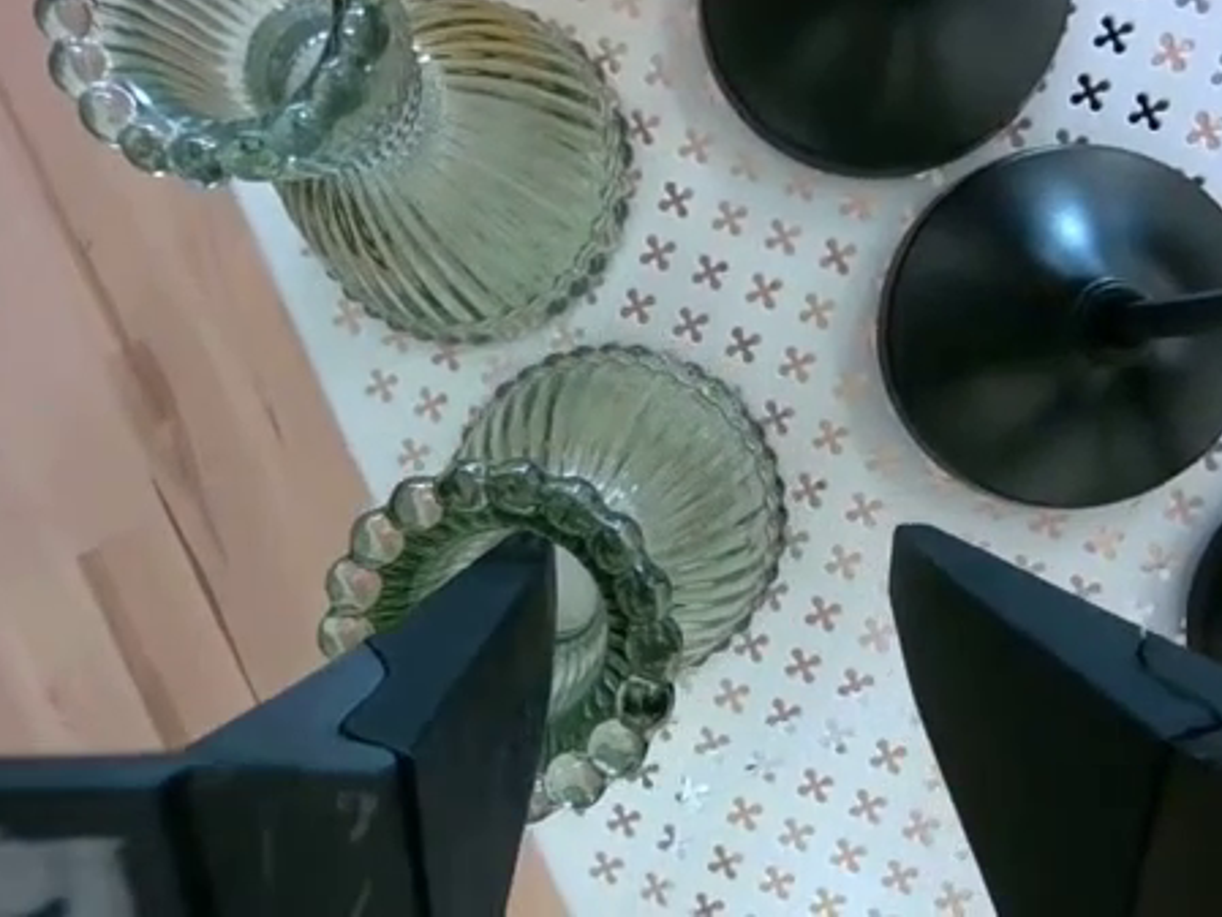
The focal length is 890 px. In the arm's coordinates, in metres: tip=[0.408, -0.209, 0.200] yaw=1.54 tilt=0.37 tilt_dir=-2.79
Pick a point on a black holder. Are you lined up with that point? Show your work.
Black holder: pixel (885, 36)
Going straight down, the gripper lands at: (761, 513)
Gap right in the image ≈ 0.022 m
Gap up in the image ≈ 0.086 m
Image right, in the arm's axes = (cos(yaw), sin(yaw)) = (cos(1.54), sin(1.54)) = (0.031, 1.000)
Image up, in the arm's axes = (-sin(yaw), cos(yaw)) = (-1.000, 0.031)
Move = gap right * image right + gap up * image up = 0.022 * (0.031, 1.000) + 0.086 * (-1.000, 0.031) = (-0.085, 0.025) m
New position = tip + move = (0.408, -0.209) + (-0.085, 0.025) = (0.323, -0.184) m
Length of the move = sqrt((-0.085)^2 + 0.025^2) = 0.089 m
Lined up (within 0.02 m)? 0.089 >= 0.02, so no
